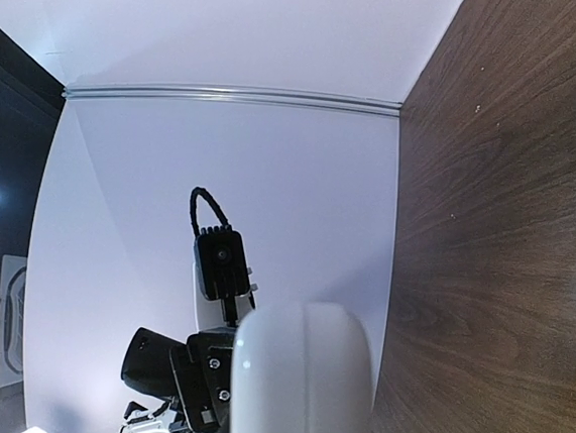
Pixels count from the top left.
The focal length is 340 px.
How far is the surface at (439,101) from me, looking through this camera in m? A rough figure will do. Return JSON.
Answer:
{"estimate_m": 0.48}
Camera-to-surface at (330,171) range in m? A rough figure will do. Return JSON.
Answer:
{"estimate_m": 0.77}
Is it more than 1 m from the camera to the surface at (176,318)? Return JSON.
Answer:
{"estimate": false}
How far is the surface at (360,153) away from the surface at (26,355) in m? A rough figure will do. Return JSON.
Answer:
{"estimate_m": 1.06}
